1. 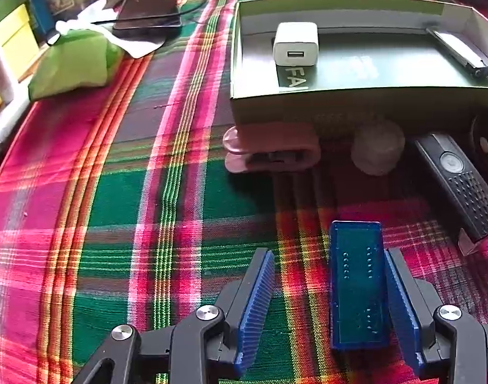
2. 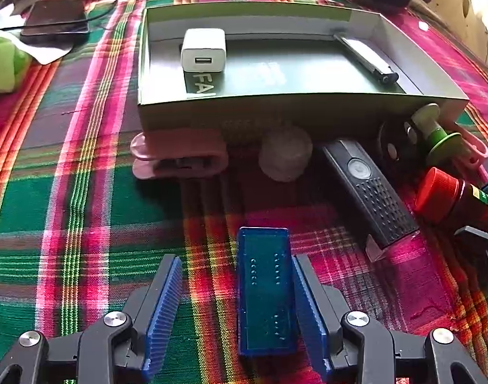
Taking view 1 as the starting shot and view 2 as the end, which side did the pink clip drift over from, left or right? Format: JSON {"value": "right"}
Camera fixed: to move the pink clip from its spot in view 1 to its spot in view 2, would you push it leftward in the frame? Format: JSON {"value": "yes"}
